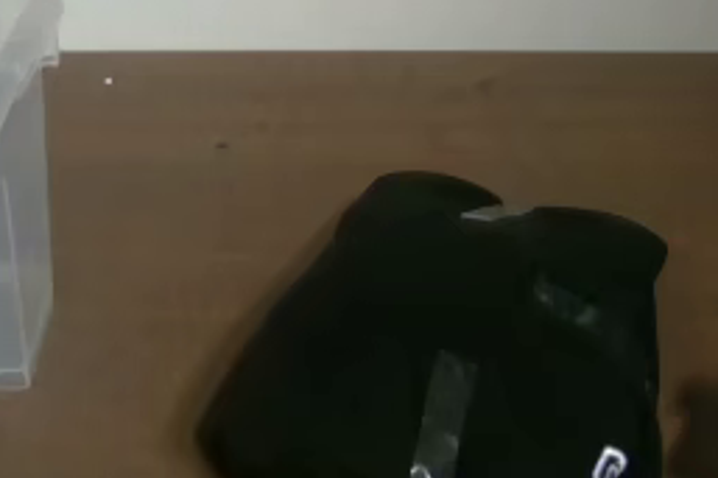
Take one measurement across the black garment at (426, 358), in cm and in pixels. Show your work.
Physical span ≈ 12.9 cm
Edges: (276, 307), (657, 437)
Span in pixels = √((657 - 276)² + (437 - 307)²) = 403 px
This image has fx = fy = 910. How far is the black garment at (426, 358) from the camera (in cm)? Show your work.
Distance from the camera = focal length × physical span / span in pixels = 910 × 12.9 / 403 = 29.1 cm
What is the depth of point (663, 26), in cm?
61.8
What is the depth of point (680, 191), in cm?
46.9
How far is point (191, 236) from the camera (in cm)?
44.2
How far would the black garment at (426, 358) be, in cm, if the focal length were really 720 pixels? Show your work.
Distance from the camera = focal length × physical span / span in pixels = 720 × 12.9 / 403 = 23.0 cm
